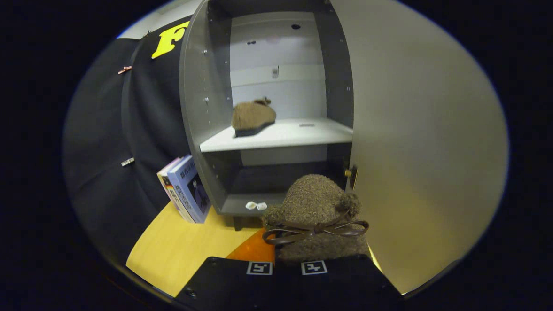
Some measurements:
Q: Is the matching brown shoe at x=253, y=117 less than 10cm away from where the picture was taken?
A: nope
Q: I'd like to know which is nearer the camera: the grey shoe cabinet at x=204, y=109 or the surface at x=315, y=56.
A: the grey shoe cabinet at x=204, y=109
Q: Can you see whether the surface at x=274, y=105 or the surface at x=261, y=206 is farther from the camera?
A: the surface at x=274, y=105
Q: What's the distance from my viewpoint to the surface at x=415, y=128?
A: 12.5cm
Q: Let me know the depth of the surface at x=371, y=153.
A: 23.3cm
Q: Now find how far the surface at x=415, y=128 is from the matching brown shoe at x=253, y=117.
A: 30.2cm
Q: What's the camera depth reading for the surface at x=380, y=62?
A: 14.6cm
